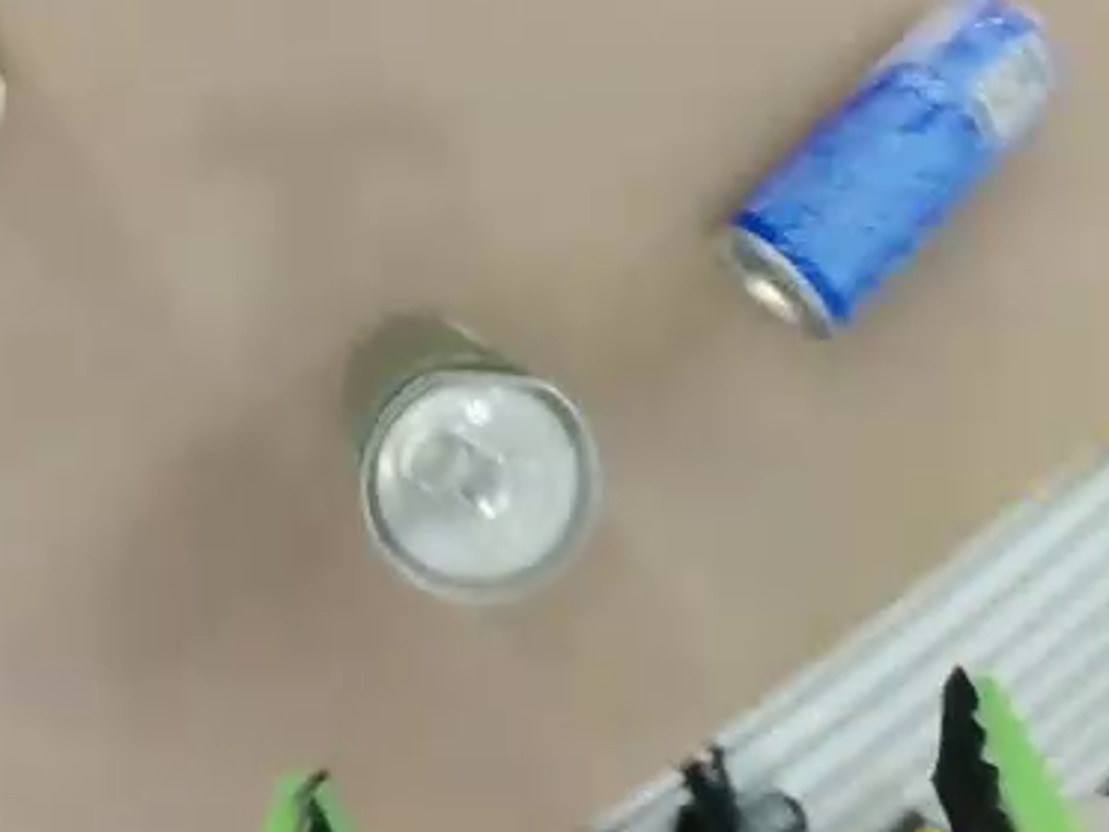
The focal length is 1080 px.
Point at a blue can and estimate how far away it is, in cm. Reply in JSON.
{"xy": [845, 213], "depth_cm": 33.0}
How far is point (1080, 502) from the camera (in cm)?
59.7
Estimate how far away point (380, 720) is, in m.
0.378
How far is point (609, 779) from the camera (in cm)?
40.4
